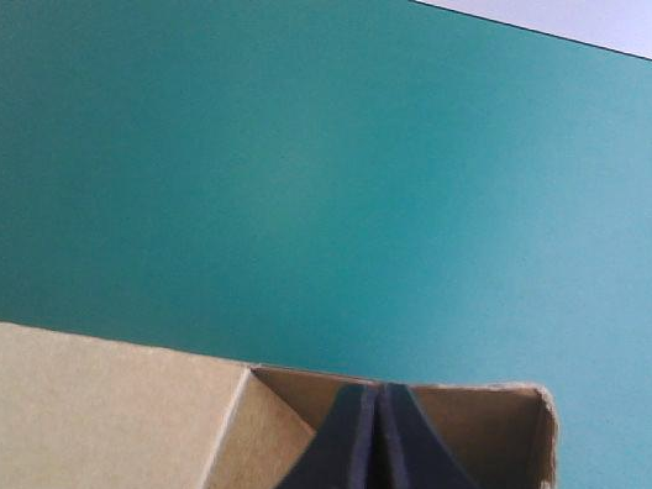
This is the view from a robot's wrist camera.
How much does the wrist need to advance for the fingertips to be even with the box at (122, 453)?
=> 0.061 m
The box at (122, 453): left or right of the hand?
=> left
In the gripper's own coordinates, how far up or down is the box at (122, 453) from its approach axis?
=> 0.053 m down
